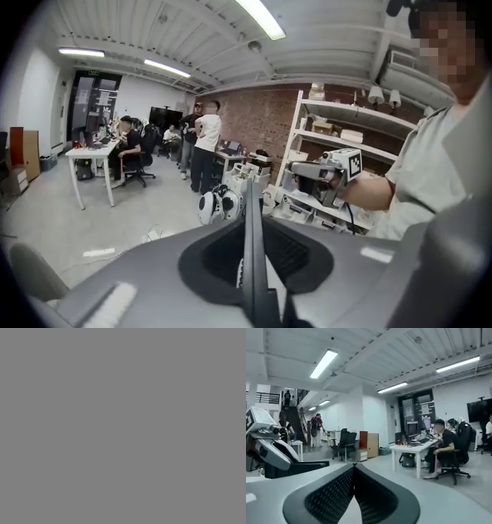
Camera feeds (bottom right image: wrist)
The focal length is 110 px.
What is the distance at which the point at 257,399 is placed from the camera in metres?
5.24

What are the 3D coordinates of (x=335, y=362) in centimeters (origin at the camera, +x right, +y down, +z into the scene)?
(-88.9, -172.0, 265.4)

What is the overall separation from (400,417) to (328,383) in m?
3.46

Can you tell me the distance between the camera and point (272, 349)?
155.6 cm

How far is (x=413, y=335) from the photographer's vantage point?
1810 mm

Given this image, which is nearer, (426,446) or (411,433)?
(426,446)

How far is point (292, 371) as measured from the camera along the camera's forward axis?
2.71 metres

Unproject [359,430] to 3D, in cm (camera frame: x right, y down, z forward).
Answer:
(-37.0, 16.1, 435.5)

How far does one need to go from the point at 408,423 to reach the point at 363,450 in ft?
6.54

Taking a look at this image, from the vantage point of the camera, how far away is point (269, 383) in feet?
8.84

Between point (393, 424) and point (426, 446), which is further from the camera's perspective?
point (393, 424)

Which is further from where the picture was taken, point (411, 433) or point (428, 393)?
point (428, 393)

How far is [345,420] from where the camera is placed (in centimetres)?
491.6

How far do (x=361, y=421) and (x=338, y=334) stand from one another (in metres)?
3.06

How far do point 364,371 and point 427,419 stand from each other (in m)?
2.49

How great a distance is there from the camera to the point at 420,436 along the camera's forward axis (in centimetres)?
268.0

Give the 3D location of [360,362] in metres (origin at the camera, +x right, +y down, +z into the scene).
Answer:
(-0.187, -1.523, 2.395)

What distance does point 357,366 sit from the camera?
9.729ft

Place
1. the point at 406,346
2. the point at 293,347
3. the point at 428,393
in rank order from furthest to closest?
the point at 428,393 > the point at 406,346 > the point at 293,347

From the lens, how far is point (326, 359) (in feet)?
6.00

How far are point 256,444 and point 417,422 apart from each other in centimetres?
296.0

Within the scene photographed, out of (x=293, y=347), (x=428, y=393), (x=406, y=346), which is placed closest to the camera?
(x=293, y=347)

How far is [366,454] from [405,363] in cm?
321.7
